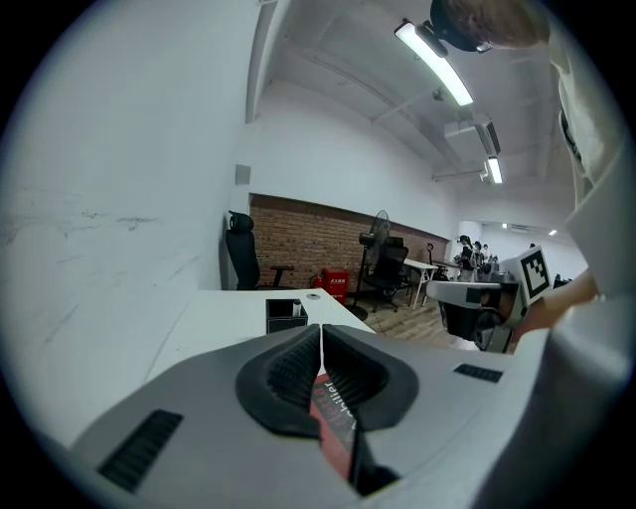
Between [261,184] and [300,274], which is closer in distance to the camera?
[261,184]

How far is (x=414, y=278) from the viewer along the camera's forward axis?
2715 millimetres

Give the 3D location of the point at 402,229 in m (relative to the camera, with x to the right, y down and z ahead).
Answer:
(1.703, -0.492, 2.762)

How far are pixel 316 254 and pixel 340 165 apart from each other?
1274mm

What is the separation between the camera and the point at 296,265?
197.1 centimetres

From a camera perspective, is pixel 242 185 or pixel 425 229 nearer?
pixel 242 185

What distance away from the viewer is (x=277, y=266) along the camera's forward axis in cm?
147.9

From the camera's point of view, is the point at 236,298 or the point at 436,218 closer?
the point at 236,298

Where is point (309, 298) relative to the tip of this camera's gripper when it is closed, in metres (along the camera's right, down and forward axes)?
(-0.046, 0.147, 0.538)

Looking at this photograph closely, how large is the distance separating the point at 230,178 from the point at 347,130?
5.856 ft

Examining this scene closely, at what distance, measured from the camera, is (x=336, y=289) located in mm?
2055

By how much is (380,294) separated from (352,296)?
0.606 meters

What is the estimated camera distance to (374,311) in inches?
79.46

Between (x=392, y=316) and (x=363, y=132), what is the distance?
2.794 m

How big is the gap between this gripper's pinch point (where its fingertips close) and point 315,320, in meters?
0.410

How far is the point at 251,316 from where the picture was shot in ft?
1.463

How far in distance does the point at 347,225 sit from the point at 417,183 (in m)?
1.938

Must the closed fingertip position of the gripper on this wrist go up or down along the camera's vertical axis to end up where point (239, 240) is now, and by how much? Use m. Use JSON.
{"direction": "up", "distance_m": 0.160}

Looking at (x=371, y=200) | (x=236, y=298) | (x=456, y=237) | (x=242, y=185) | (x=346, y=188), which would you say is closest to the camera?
(x=236, y=298)

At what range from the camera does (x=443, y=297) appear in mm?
157

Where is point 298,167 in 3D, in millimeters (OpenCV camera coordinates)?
(-232, -1027, 1636)

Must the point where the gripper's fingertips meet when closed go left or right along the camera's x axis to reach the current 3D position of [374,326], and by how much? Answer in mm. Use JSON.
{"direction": "right", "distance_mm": 677}

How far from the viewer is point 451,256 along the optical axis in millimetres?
3757

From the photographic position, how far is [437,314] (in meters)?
1.963

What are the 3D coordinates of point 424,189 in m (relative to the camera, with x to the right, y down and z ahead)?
(2.316, -1.398, 2.714)

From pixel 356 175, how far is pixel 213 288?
2.134 metres

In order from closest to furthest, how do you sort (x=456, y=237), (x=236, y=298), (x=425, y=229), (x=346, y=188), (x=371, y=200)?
(x=236, y=298) → (x=346, y=188) → (x=371, y=200) → (x=425, y=229) → (x=456, y=237)
